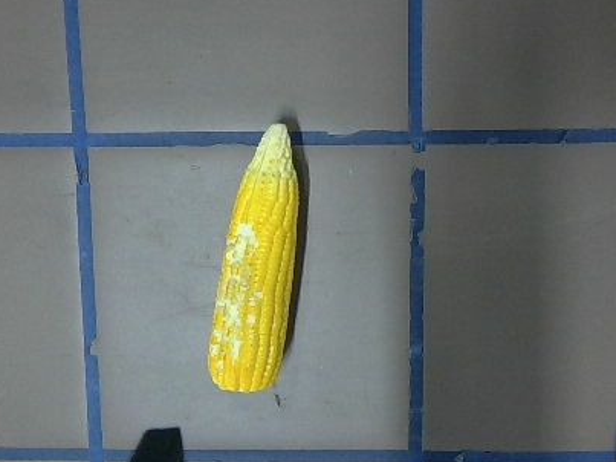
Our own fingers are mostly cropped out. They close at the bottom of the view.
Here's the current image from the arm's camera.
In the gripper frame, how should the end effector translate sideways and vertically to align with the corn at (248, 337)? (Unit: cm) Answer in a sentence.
It's 7.5 cm left and 7.7 cm down in the gripper's frame.

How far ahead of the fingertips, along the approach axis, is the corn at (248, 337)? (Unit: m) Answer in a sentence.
To be level with the corn at (248, 337), the gripper must still advance 0.305 m.

